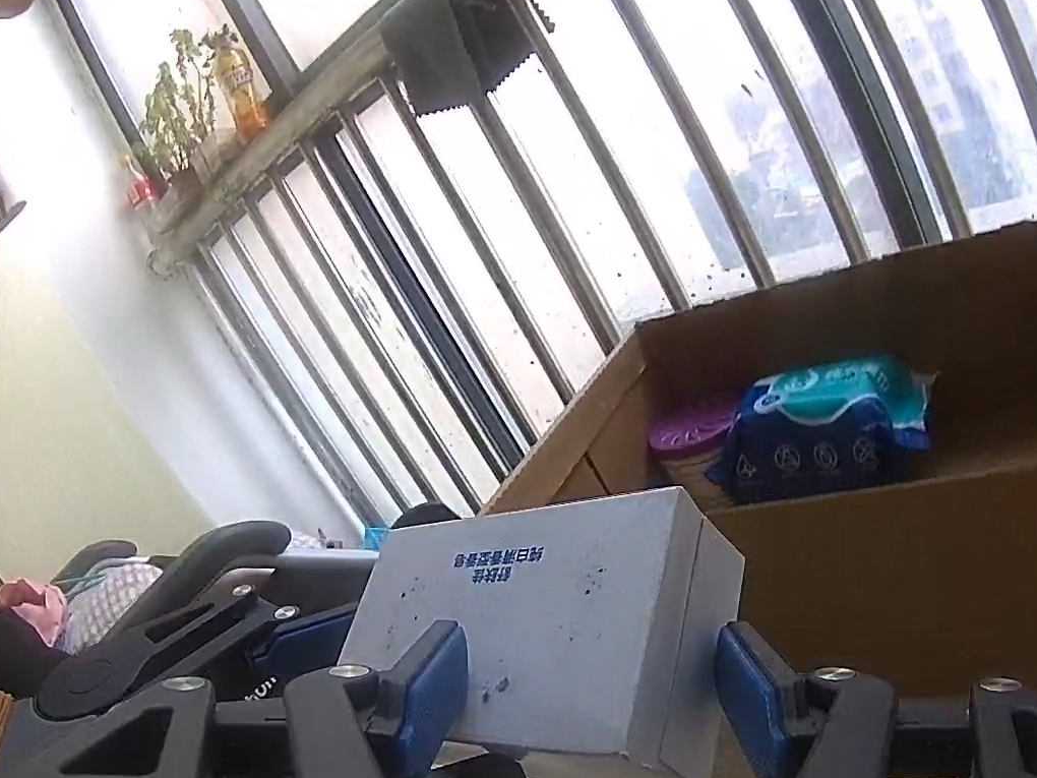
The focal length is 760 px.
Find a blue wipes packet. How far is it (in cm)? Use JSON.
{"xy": [840, 426], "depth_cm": 36.6}
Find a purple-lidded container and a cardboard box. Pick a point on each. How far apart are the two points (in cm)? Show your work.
Purple-lidded container: at (687, 439), depth ≈ 43.6 cm
Cardboard box: at (1015, 559), depth ≈ 20.5 cm
Offset in the image plane ≈ 8.4 cm
Depth offset = 43.6 - 20.5 = 23.1 cm
Distance = sqrt(offset in the image plane^2 + depth offset^2) = sqrt(8.4^2 + 23.1^2) = 24.6 cm
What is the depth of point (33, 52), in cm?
119.4
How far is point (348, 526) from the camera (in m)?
1.709
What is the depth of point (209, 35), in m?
1.053
